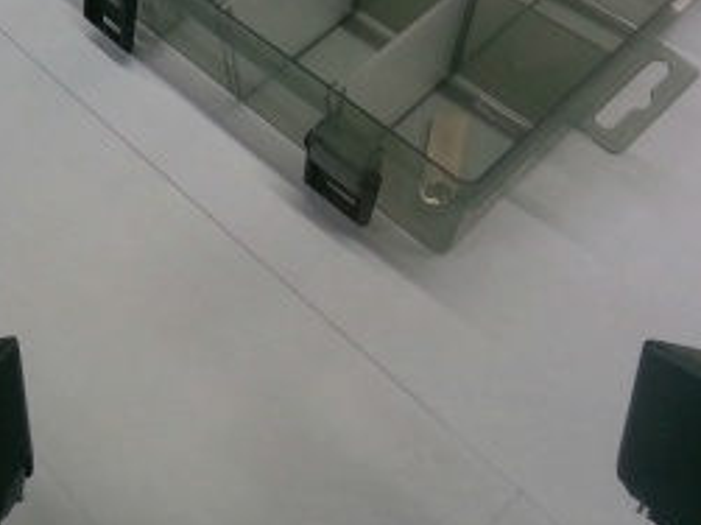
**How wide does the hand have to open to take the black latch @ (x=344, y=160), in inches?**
1.1 in

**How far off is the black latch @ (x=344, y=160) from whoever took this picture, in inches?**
7.1 in

